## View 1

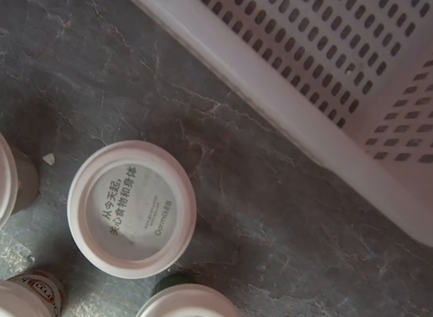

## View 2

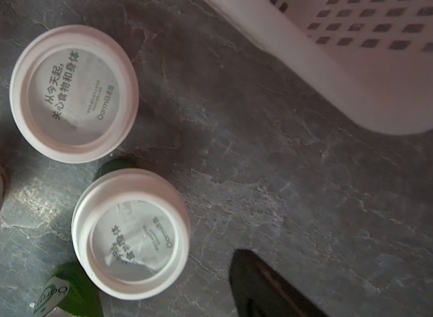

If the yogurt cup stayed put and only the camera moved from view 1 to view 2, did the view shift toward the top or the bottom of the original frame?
the bottom
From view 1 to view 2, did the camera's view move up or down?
down
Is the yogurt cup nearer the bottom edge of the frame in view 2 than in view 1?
no
